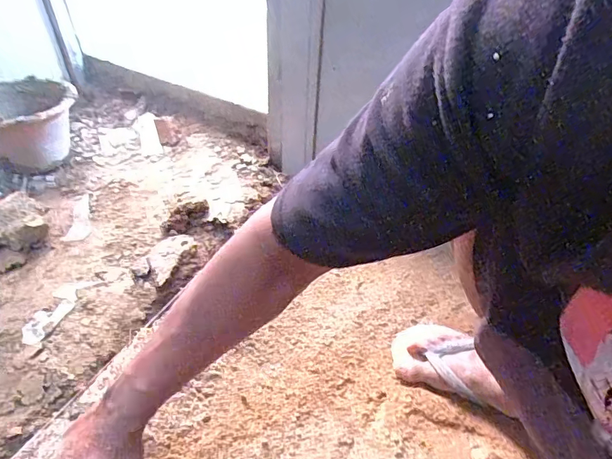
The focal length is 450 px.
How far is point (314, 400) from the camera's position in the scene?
25.79 inches

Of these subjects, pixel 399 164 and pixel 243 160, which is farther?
pixel 243 160

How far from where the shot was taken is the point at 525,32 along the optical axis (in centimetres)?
18.7

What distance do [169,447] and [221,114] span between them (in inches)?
32.98

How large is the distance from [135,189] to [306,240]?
845mm

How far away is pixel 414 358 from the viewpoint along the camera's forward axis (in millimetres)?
682

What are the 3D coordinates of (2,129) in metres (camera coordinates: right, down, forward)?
(-0.666, -0.220, 0.956)

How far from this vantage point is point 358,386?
0.680m

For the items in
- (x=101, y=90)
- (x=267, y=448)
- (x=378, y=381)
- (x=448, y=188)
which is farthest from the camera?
(x=101, y=90)

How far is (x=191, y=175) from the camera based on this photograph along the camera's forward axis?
1101 millimetres

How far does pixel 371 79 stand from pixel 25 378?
848 mm

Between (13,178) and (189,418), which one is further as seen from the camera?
(13,178)

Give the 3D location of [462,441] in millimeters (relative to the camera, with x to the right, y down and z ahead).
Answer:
(210, 287, 621)

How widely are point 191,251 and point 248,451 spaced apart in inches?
15.89

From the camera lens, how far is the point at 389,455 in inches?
23.56

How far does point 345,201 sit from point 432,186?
0.056 m

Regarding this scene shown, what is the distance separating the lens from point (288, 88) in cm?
95.7

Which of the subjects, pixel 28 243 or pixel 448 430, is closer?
pixel 448 430

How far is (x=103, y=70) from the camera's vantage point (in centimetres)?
133.5

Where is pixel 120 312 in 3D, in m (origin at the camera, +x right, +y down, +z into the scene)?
(-0.332, 0.149, 0.787)

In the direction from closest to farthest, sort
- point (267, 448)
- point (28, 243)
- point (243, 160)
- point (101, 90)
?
point (267, 448), point (28, 243), point (243, 160), point (101, 90)

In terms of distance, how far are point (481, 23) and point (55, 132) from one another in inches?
42.14

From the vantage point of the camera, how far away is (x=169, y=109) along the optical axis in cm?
128.4
